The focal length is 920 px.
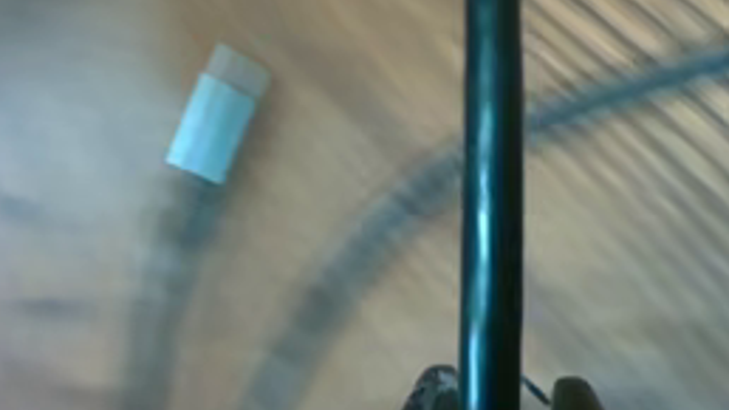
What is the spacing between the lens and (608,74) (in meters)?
0.15

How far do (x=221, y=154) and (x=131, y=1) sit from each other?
2.31 inches

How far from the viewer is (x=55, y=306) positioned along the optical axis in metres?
0.25

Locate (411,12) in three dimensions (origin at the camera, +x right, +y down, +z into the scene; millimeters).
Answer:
(10, -39, 183)

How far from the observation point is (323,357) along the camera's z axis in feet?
0.61

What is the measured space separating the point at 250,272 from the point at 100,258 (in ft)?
0.17

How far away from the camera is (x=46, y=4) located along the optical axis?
27.2 centimetres

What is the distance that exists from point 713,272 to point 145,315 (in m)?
0.14

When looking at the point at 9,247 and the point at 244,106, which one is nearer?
the point at 244,106

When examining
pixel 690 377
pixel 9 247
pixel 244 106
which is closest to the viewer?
pixel 690 377

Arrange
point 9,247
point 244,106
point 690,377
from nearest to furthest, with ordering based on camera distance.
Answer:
point 690,377
point 244,106
point 9,247

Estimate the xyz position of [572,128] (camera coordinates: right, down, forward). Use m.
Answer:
(0.036, -0.013, 0.156)

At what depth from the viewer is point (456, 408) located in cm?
8.7

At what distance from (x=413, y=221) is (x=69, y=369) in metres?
0.11

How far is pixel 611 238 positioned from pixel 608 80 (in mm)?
27

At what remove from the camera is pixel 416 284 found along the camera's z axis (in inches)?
6.89

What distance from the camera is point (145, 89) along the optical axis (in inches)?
9.33

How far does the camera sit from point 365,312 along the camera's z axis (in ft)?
0.60

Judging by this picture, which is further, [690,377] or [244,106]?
[244,106]

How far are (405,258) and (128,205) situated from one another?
8.6 cm

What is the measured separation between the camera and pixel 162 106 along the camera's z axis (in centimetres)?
23.1

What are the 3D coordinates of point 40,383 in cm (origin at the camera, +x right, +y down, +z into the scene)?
(-7.6, 4.2, 24.7)
